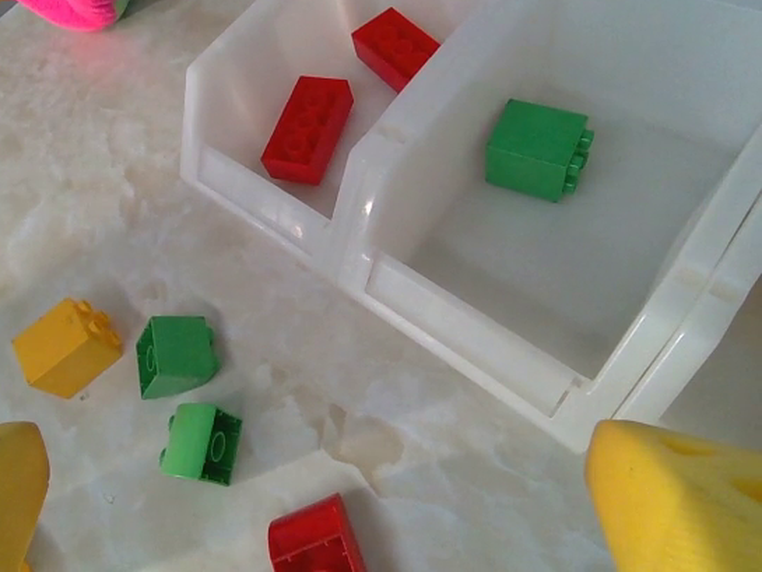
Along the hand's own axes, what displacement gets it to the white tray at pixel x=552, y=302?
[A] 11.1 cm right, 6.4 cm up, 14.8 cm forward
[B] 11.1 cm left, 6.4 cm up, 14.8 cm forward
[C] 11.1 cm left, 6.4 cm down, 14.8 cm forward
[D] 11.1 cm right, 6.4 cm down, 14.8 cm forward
D
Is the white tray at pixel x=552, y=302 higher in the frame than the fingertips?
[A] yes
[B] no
A
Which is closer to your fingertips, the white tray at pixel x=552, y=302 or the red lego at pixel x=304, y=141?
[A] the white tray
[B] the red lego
A
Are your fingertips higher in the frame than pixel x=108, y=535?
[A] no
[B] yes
B
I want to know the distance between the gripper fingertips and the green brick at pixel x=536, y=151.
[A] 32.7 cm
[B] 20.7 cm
B
